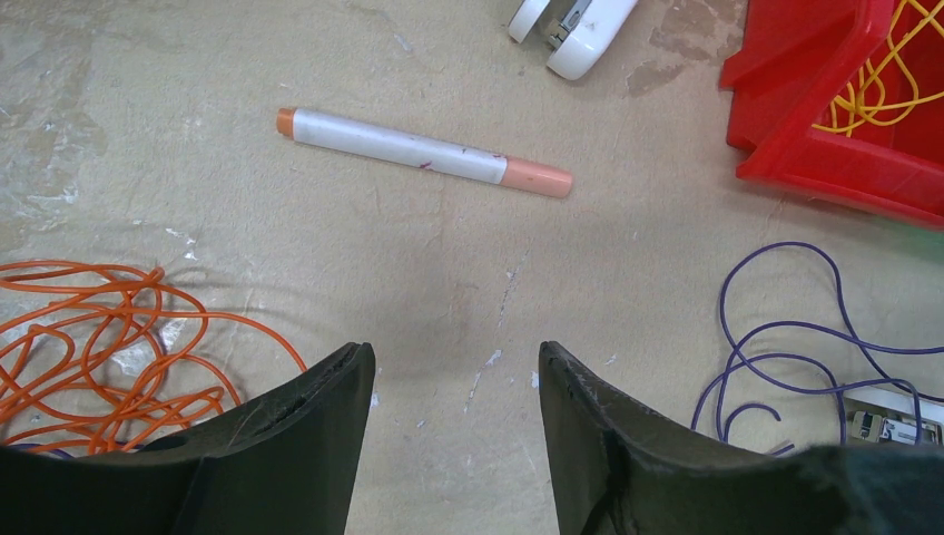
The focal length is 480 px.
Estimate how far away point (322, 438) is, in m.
0.10
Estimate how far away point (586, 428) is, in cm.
8.7
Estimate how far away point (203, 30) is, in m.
0.19
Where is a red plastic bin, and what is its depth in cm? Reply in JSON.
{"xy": [873, 172], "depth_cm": 20.5}
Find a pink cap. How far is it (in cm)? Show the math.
Pixel: (532, 177)
Edge pixels: (506, 171), (571, 185)
Size in pixels = √((571 − 506)² + (185 − 171)²) = 66 px
True size ≈ 3.0 cm
Distance from the camera = focal length × true size / size in pixels = 480 × 3.0 / 66 = 21.8 cm
